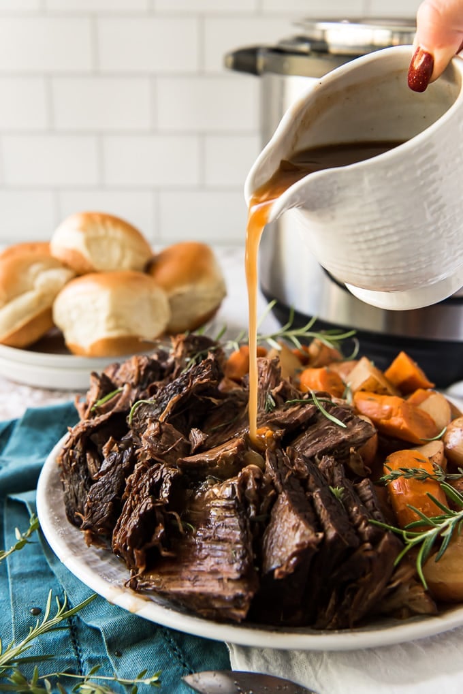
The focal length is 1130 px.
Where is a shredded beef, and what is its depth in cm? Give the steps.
Location: (233, 494)
Opposite edges: (77, 404), (433, 610)
Apparent span = sqrt((433 - 77)**2 + (610 - 404)**2) = 411 px
True span ~ 21.8 cm
Depth = focal length * true span / apparent span = 1130 * 21.8 / 411 = 59.9 cm
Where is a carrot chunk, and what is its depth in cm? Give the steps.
Location: (396, 416)
Opposite edges: (353, 397), (436, 435)
Apparent span = sqrt((436 - 353)**2 + (435 - 397)**2) = 91 px
True span ~ 5.5 cm
Depth = focal length * true span / apparent span = 1130 * 5.5 / 91 = 68.3 cm
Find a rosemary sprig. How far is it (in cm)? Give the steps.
Location: (293, 334)
Opposite edges: (222, 334), (353, 336)
Apparent span = sqrt((353 - 222)**2 + (336 - 334)**2) = 131 px
True span ~ 9.2 cm
Depth = focal length * true span / apparent span = 1130 * 9.2 / 131 = 79.4 cm
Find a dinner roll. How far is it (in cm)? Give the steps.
Location: (111, 313)
Opposite edges: (54, 319), (168, 307)
Apparent span = sqrt((168 - 54)**2 + (319 - 307)**2) = 115 px
True span ~ 8.8 cm
Depth = focal length * true span / apparent span = 1130 * 8.8 / 115 = 86.5 cm
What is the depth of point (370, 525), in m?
0.58
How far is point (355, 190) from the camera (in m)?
0.56
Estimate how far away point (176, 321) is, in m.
0.94
